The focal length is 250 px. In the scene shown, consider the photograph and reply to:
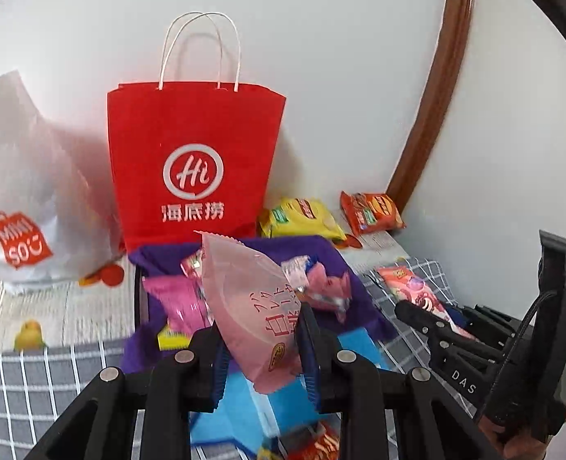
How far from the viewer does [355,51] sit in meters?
0.41

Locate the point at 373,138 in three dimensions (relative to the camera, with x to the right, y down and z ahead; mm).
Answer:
(231, -232, 581)

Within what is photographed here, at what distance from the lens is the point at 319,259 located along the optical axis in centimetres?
45.9

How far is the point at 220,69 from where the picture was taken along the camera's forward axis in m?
0.34

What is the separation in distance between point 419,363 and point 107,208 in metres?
0.56

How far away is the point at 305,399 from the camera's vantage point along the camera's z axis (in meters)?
0.21

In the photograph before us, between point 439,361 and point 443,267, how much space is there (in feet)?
1.95

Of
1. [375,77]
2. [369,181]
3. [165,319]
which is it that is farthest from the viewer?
[369,181]

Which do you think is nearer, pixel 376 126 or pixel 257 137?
pixel 257 137

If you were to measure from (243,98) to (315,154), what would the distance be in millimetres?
288

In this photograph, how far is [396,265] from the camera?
0.51 m

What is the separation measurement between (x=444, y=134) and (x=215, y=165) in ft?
1.98

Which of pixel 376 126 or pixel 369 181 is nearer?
pixel 376 126

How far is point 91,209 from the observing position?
0.937ft

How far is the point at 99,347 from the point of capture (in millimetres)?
224

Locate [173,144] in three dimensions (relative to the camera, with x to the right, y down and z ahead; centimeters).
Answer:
(-13.6, -11.0, 28.5)

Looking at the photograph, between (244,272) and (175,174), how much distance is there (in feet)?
0.86

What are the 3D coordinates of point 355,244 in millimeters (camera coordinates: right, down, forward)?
(166, 31, 555)

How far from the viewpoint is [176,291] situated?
26.2 centimetres

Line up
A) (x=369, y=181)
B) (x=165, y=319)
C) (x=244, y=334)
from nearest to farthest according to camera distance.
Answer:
(x=244, y=334) < (x=165, y=319) < (x=369, y=181)

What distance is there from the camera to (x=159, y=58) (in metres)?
0.29

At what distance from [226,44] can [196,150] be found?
0.20 metres
